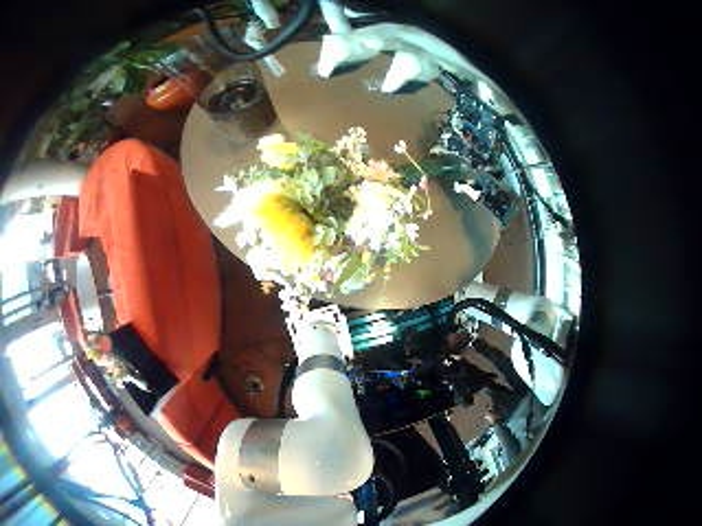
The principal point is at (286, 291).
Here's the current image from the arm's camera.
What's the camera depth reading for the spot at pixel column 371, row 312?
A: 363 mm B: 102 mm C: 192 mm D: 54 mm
A
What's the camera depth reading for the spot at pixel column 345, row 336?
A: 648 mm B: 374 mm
B
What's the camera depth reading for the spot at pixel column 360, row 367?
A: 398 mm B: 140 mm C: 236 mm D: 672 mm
A
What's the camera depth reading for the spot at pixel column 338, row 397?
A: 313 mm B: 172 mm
B
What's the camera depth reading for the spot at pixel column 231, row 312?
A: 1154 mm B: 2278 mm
A
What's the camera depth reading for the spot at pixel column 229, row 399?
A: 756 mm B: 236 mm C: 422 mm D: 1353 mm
D
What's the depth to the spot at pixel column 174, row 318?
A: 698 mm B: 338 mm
A
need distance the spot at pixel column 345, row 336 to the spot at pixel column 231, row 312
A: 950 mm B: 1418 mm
A
